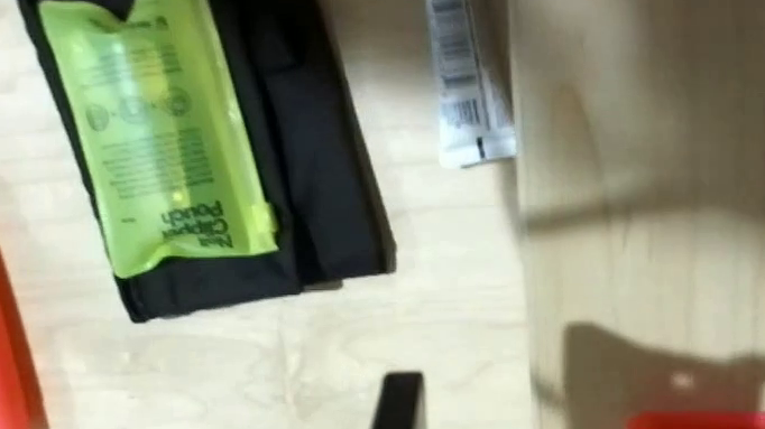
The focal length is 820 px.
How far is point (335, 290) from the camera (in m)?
0.319
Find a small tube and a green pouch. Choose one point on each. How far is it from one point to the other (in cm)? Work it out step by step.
Small tube: pixel (476, 118), depth ≈ 27.8 cm
Green pouch: pixel (141, 65), depth ≈ 27.6 cm
Gap across the image ≈ 11.3 cm
Depth gap = 27.8 - 27.6 = 0.2 cm
Total distance = √(gap across the image² + depth gap²) = √(11.3² + 0.2²) = 11.3 cm
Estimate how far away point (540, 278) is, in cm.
22.7
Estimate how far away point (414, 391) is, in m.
0.145
